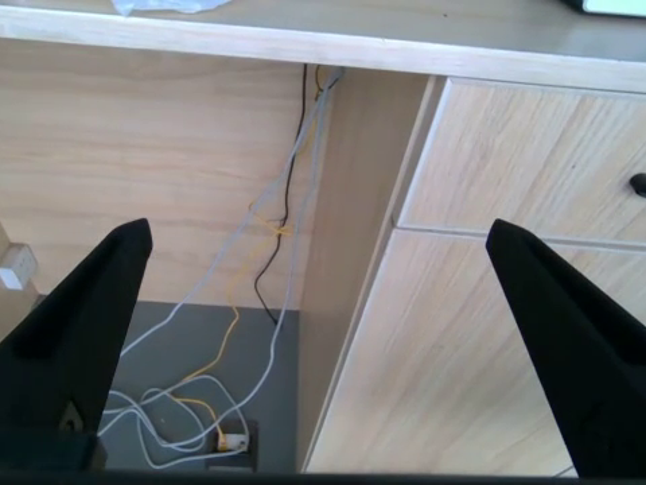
Input: Please estimate how far point (240, 336) lies from point (310, 167). Give it in millimeters.
Output: 537
Input: Which is farther from the spot the photo was taken from, point (240, 336) or point (643, 206)?
Output: point (240, 336)
Input: Point (611, 35) or point (310, 167), which one's closer?
Output: point (611, 35)
Input: Compare the depth of point (463, 96) and point (171, 76); which is closer to the camera?
Output: point (463, 96)
Input: How far off is point (315, 143) from whoever took this picture (millimeters)?
Output: 902
Input: How much distance lies between point (643, 206) and point (611, 35), point to point (millimeters)?
Output: 116
